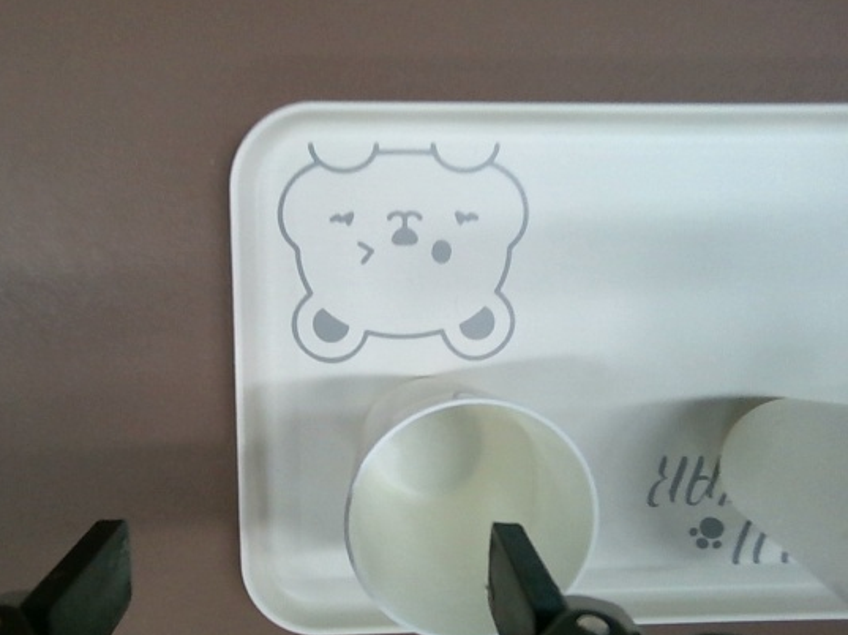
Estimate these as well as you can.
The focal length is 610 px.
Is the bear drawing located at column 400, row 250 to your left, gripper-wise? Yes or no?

no

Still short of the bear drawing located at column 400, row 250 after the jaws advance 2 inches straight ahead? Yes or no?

yes

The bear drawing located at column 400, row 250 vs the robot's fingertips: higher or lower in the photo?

higher

